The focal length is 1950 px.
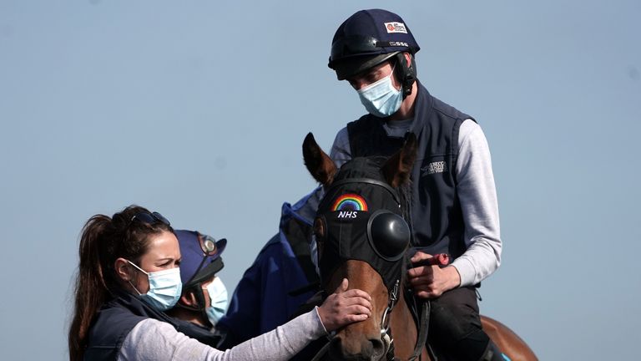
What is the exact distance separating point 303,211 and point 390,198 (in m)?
2.37

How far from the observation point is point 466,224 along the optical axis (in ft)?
40.1

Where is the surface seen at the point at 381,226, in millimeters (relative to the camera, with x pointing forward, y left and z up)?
(10172, -316, -242)

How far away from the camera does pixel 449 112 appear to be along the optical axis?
12703 mm

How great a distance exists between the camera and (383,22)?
12820mm

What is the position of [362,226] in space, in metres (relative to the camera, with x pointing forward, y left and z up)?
(10.17, -0.22, -0.24)

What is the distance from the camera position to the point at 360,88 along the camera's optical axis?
12570 millimetres

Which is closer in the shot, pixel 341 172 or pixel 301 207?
pixel 341 172

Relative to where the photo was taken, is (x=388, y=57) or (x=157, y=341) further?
(x=388, y=57)

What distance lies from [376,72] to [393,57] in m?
0.15

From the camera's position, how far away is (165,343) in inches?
416

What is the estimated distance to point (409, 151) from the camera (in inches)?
434

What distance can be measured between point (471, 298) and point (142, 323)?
7.07 ft

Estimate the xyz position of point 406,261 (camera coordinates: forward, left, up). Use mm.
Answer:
(11039, -490, -462)

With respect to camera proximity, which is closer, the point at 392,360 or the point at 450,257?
the point at 392,360

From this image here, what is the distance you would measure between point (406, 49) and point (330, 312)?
355 centimetres

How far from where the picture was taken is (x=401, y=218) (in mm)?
10469

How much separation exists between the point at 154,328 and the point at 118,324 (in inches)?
13.1

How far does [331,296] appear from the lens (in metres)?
9.71

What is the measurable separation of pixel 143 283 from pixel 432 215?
1.87m

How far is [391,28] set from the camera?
1280 centimetres
